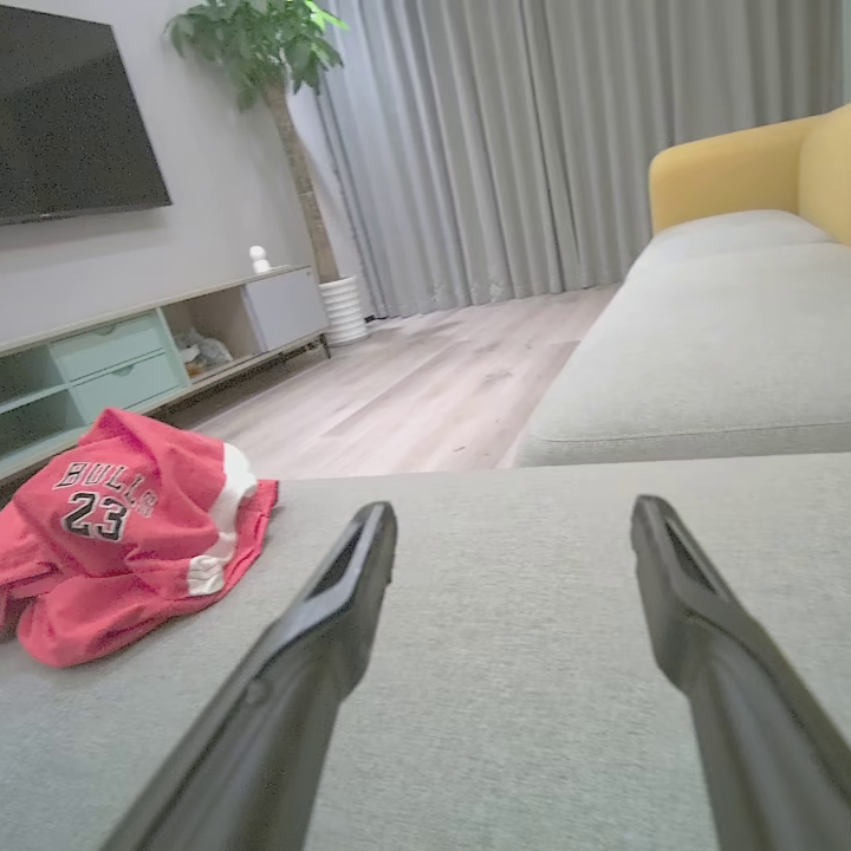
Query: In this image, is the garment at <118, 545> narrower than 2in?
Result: no
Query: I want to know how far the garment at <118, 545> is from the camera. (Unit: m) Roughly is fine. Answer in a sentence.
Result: Along the camera's viewing axis, the garment at <118, 545> is 0.36m out.
